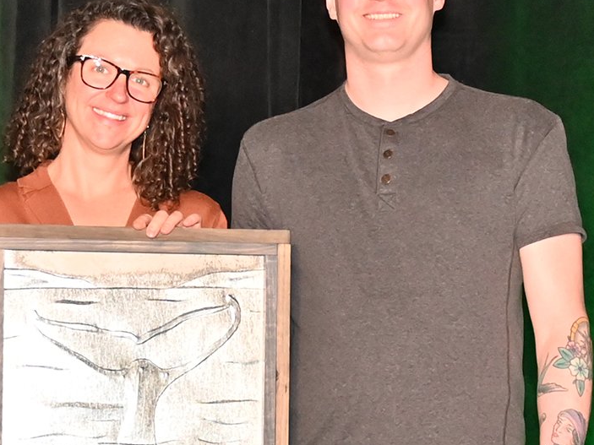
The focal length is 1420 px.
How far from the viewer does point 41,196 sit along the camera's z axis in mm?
2637

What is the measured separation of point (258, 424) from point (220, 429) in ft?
0.22

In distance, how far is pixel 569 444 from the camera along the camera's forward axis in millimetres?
2433

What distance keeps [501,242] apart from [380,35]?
44 centimetres

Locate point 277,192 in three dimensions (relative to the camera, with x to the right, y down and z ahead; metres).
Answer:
(-0.04, -0.05, 2.62)

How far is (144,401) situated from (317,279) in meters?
0.38

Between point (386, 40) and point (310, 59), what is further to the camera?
point (310, 59)

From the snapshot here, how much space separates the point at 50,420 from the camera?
7.94 feet

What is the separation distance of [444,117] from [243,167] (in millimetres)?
394

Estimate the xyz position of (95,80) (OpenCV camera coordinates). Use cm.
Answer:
(-38, -27, 266)

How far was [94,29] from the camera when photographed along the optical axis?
273cm

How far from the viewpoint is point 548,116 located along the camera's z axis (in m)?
2.61

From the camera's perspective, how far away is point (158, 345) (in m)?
2.46

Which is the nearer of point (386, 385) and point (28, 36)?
point (386, 385)

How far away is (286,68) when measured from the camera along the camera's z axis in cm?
363

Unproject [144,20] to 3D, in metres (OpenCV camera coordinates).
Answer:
(-0.30, -0.39, 2.75)

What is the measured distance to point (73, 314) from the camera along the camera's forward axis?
2.44 metres

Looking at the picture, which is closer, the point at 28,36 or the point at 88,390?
the point at 88,390

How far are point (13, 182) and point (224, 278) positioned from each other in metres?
0.49

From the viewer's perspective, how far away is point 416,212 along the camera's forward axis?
2532 mm

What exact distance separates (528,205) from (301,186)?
0.41 metres
